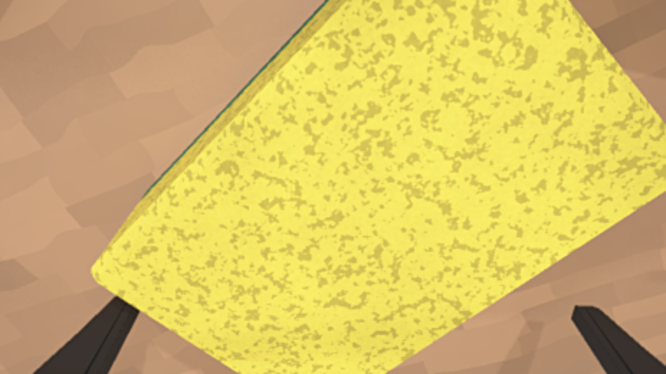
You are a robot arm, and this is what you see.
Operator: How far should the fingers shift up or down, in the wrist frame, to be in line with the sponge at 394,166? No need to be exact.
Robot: up 2 inches
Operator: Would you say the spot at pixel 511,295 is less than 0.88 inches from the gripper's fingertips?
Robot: no
